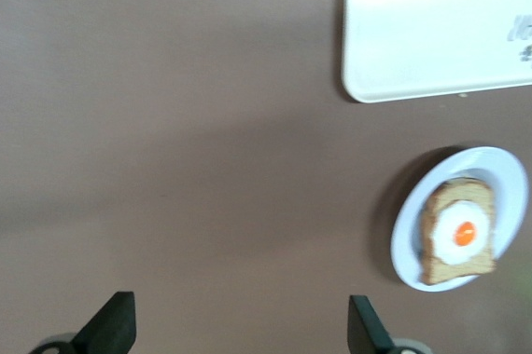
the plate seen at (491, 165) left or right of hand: right
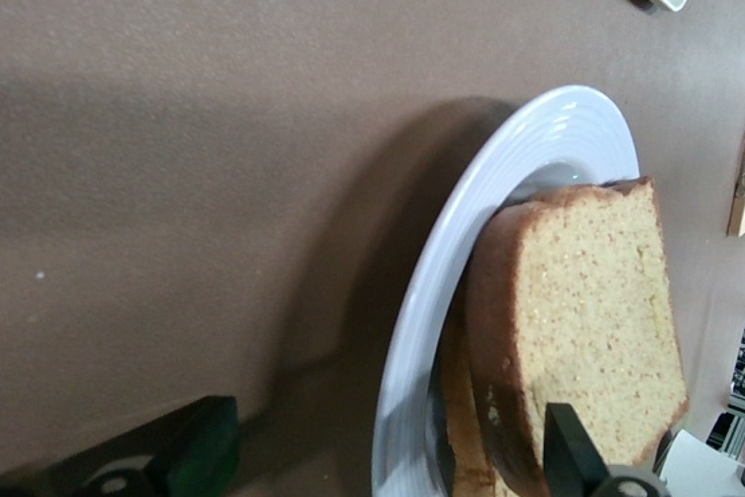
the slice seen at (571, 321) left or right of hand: right
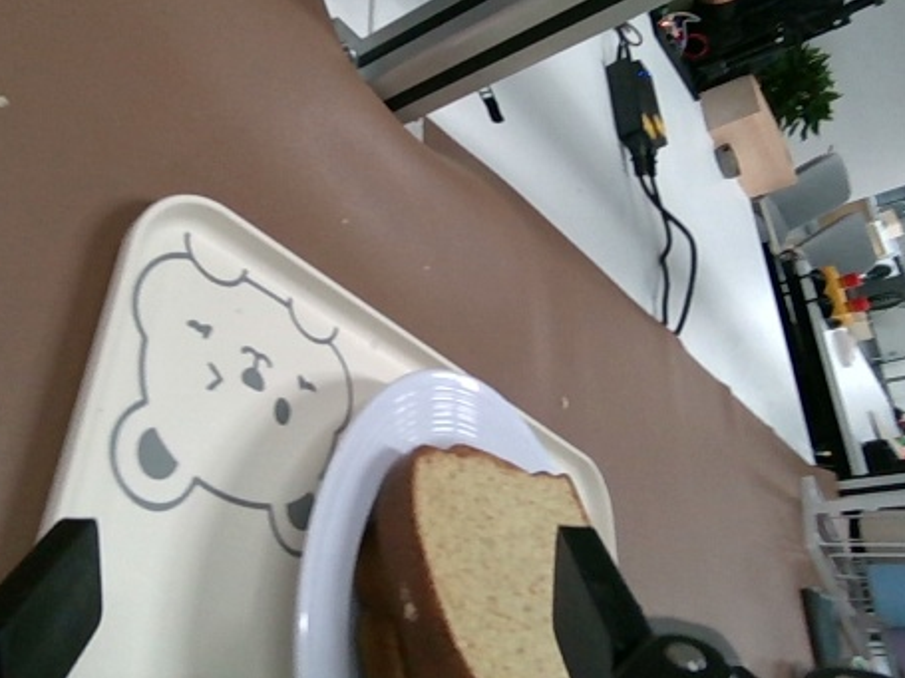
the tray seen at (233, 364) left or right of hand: left
